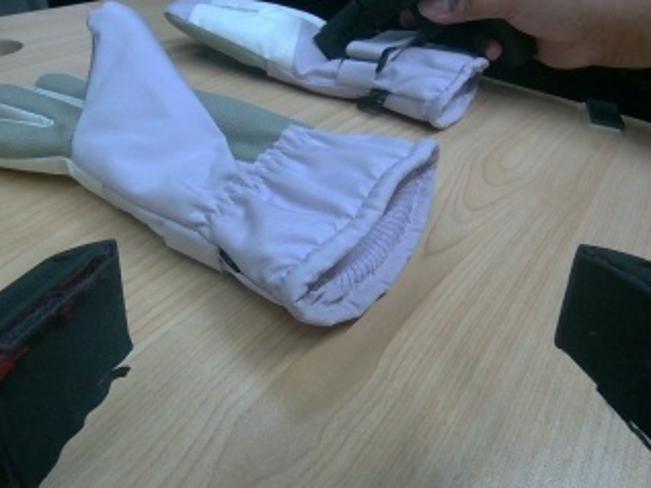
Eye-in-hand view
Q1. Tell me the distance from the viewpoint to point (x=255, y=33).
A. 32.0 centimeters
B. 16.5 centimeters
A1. A

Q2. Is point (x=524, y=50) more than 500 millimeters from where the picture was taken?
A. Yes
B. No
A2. B

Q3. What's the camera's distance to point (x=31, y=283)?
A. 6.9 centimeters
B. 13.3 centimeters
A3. A

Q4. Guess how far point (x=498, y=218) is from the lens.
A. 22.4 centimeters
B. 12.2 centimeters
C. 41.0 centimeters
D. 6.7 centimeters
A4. A

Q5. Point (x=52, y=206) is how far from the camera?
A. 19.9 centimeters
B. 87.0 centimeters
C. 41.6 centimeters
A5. A

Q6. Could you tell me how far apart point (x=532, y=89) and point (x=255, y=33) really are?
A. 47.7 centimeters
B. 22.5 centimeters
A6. B

